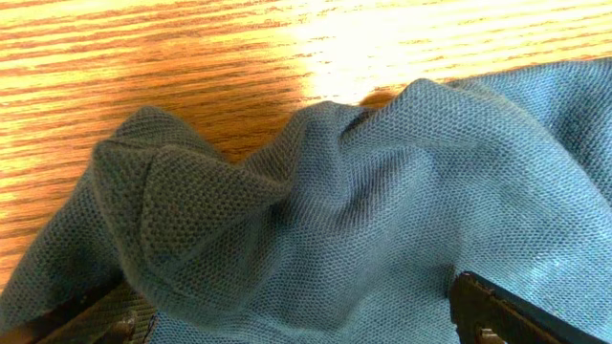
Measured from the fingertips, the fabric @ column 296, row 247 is 1.9 cm away.
